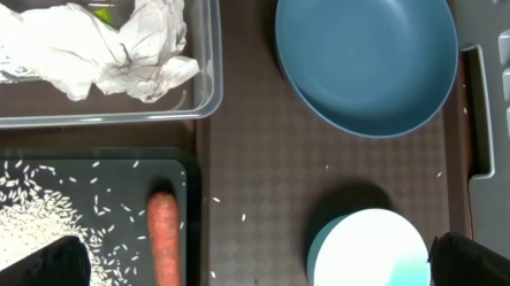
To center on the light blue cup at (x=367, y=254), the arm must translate right.
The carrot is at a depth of 32.5cm.
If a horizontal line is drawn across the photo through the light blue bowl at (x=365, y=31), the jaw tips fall below it.
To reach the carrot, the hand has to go left.
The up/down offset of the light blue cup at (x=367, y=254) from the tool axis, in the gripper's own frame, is 22.4cm down.
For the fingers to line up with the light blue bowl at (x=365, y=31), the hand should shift 12.3cm to the right.
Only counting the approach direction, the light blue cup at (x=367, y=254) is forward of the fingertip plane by 22.0cm.
